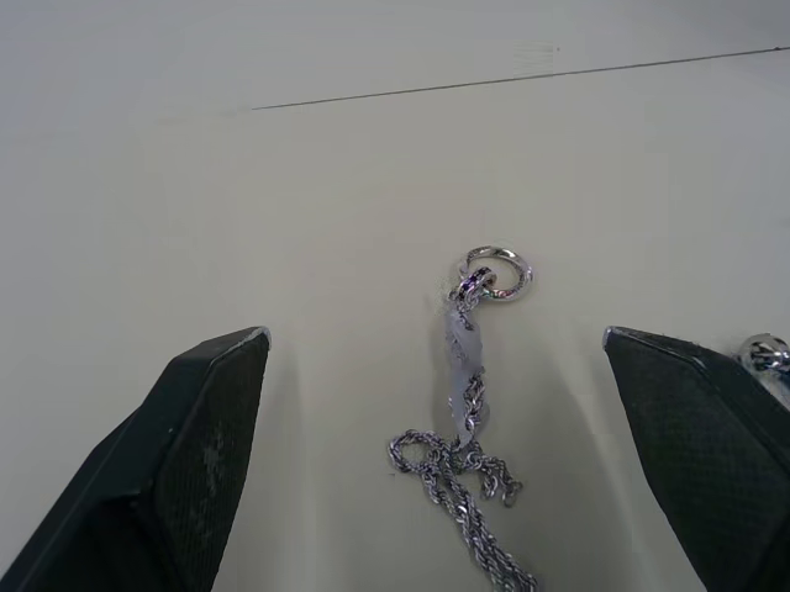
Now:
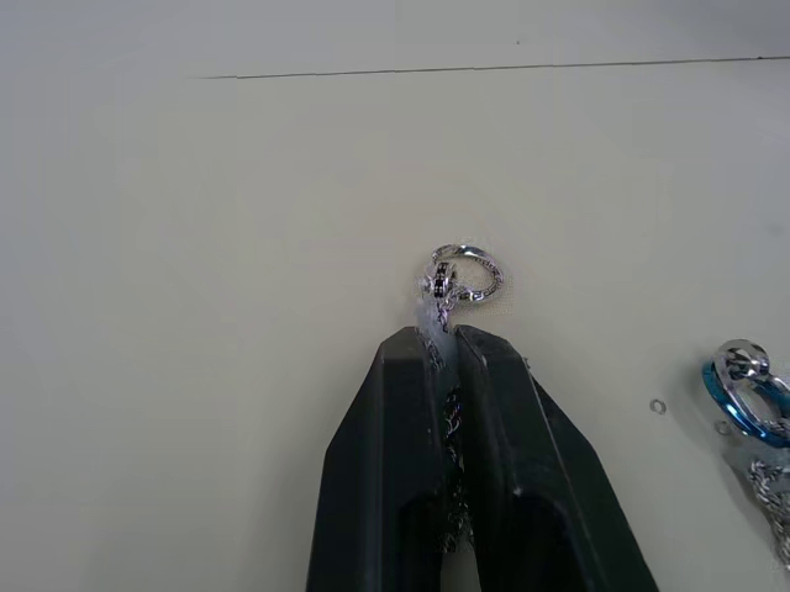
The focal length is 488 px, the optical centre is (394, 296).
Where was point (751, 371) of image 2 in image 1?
[771, 364]
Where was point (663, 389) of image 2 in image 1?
hidden
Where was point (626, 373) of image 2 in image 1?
hidden
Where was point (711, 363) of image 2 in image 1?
[734, 358]
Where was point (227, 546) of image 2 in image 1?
[313, 546]
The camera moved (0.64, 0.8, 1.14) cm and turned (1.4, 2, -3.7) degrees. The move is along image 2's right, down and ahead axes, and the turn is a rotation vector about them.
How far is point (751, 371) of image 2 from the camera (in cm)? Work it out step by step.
Match in image 1: (771, 364)
Lens distortion: too large to triangulate
Depth by eye: about 10.3 cm
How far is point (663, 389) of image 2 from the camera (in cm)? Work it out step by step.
Match in image 1: hidden, so can't triangulate
Depth by eye: about 10.7 cm
